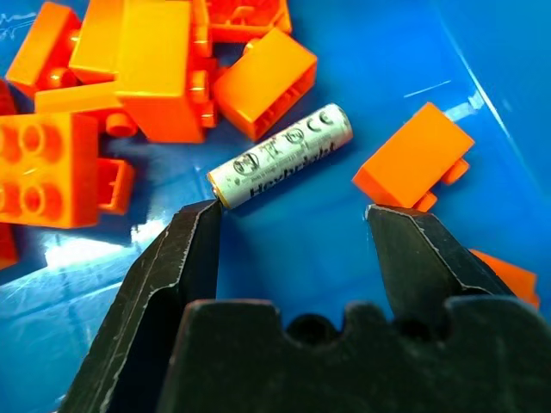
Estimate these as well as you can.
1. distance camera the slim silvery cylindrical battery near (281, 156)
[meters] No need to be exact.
~0.10m
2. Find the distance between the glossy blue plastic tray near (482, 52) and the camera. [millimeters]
~117mm
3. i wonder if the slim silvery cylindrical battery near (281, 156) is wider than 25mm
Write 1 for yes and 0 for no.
0
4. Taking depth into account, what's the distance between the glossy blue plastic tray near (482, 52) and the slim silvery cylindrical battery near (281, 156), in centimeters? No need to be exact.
~8cm
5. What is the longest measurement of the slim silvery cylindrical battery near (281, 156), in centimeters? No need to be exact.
~5cm
